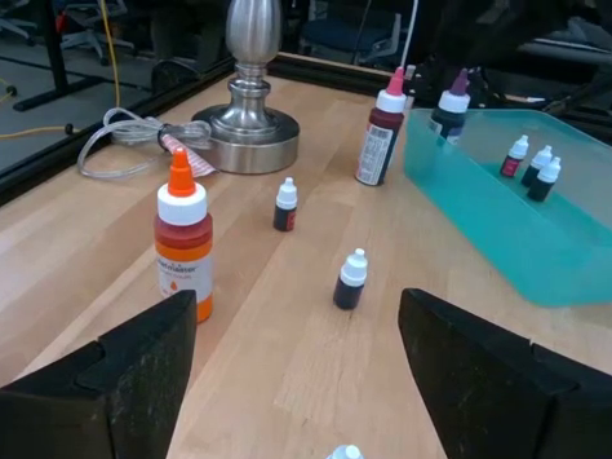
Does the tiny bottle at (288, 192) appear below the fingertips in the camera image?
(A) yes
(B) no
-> B
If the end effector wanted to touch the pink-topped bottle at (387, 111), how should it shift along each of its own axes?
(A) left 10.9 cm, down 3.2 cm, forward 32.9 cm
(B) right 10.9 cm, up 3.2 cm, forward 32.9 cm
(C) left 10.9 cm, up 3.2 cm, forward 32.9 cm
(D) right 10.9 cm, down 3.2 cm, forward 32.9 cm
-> B
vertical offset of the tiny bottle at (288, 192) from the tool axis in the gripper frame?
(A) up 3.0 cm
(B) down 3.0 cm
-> B
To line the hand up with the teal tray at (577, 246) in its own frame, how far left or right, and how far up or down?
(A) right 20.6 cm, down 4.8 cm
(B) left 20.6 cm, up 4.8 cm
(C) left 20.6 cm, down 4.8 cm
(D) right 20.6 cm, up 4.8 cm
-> A
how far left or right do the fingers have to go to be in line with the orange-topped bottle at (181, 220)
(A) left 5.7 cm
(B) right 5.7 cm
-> A
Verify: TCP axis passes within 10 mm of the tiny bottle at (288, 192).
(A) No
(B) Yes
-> A
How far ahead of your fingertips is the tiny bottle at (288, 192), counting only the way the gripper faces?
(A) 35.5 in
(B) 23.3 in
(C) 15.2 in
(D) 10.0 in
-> D
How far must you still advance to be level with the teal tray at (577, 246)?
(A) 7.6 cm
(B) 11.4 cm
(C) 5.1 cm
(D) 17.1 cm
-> D
